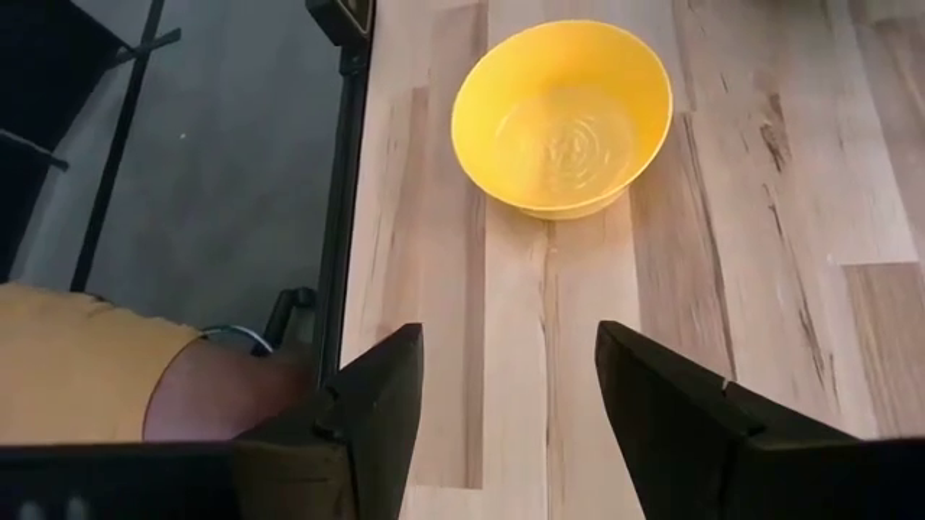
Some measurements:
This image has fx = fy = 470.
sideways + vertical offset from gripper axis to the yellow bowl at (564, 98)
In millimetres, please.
right 50 mm, then up 48 mm
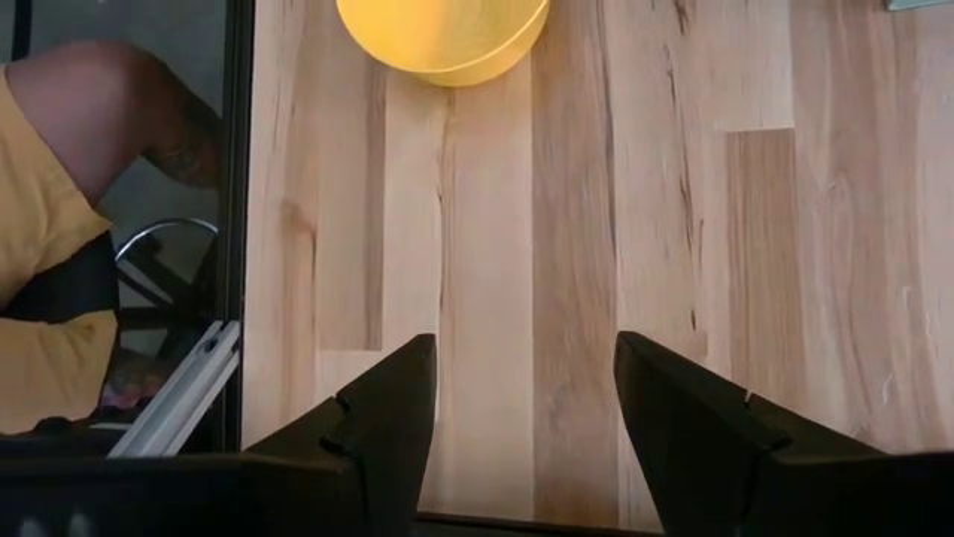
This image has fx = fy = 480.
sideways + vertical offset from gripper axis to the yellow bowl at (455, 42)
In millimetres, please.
left 28 mm, then up 81 mm
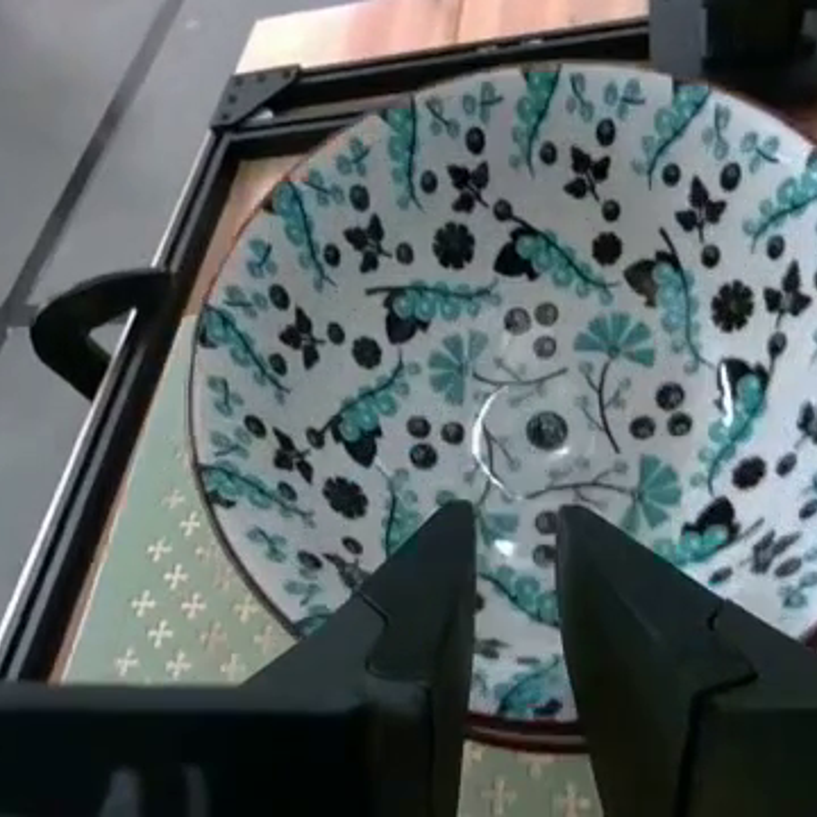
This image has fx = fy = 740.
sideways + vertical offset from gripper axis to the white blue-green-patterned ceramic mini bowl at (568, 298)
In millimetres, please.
right 14 mm, then up 24 mm
